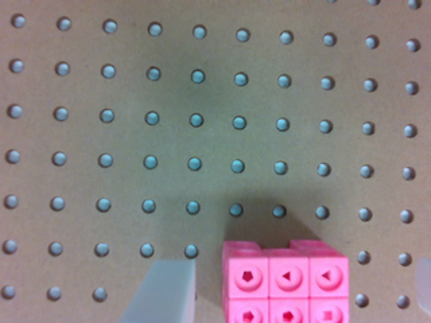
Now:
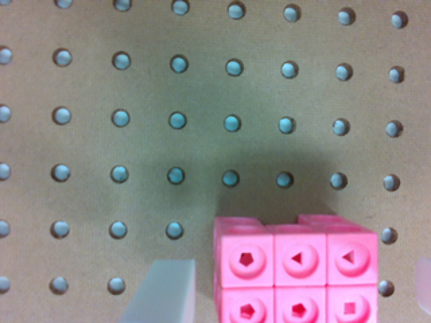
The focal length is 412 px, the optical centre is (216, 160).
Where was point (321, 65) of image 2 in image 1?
[308, 121]
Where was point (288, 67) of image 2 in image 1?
[282, 122]
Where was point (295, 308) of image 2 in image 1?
[285, 315]
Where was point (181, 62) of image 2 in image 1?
[197, 118]
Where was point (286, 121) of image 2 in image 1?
[280, 164]
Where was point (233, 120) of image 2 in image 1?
[238, 163]
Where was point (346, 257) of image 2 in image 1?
[325, 275]
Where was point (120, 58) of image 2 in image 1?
[151, 115]
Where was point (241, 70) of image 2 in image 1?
[245, 125]
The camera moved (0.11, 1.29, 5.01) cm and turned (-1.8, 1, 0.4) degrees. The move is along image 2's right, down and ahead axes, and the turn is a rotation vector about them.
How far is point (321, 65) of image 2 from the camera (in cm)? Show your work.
Match in image 1: (308, 121)
Lens distortion: small
Corrected for the turn = (308, 121) rotated by (1.8, -1, -0.4) degrees = (300, 107)
Shift in y = 107 - 65 = 42 px
Pixels from centre = 107 - 160 = -53 px
Depth = (focal length × move down - pixels from centre × move ahead) / shift = (412 × 1.29 - (-53) × 5.01) / 42 = (531.48 - (-265.53)) / 42 = 797.01 / 42 = 19.0 cm
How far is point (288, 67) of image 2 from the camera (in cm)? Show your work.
Match in image 1: (282, 122)
Lens distortion: small
Corrected for the turn = (282, 122) rotated by (1.8, -1, -0.4) degrees = (275, 109)
Shift in y = 109 - 67 = 42 px
Pixels from centre = 109 - 160 = -51 px
Depth = (focal length × move down - pixels from centre × move ahead) / shift = (412 × 1.29 - (-51) × 5.01) / 42 = (531.48 - (-255.51)) / 42 = 786.99 / 42 = 18.7 cm
